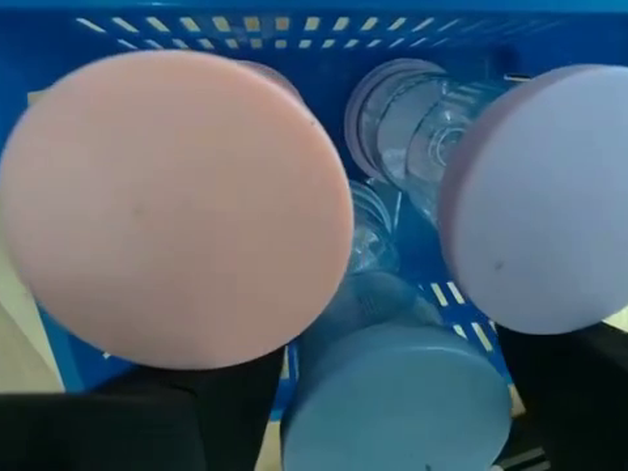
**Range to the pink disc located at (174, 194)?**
Around 5.3 centimeters.

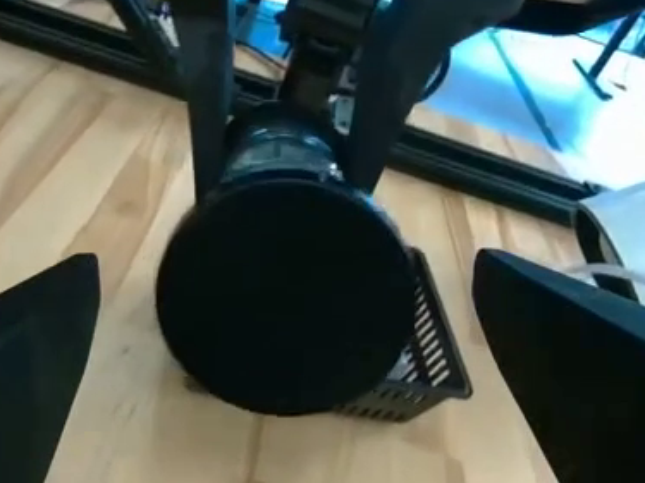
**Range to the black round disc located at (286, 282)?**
Around 9.7 centimeters.

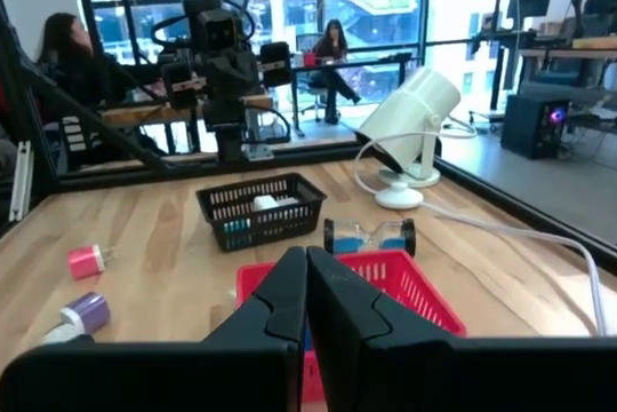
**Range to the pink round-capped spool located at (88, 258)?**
Around 43.4 centimeters.

